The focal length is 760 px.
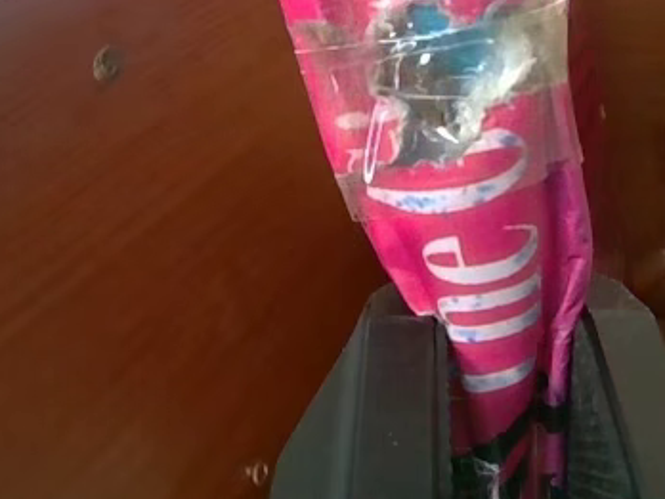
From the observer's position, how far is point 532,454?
0.259 feet

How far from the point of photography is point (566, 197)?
7.1cm

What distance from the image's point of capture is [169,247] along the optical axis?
179mm

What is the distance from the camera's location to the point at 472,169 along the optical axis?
0.067m

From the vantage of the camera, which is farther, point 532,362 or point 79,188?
point 79,188

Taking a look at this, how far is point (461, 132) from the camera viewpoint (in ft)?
0.217

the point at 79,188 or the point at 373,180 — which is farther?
the point at 79,188

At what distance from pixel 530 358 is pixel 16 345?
4.36 inches

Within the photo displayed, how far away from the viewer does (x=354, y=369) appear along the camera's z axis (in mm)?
73

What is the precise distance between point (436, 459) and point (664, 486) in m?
0.019

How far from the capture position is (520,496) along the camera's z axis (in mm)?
79

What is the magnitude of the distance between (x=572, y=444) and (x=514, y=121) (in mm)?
34

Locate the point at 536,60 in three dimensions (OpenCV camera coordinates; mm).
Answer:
(18, -17, 65)

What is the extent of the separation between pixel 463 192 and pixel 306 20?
21 mm

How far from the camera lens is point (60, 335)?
6.30 inches

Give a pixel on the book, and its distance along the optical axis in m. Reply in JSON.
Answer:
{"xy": [434, 46], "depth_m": 0.065}

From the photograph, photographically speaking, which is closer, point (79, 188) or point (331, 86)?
point (331, 86)

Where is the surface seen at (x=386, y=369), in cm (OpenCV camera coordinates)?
(0.5, 1.1, 7.1)
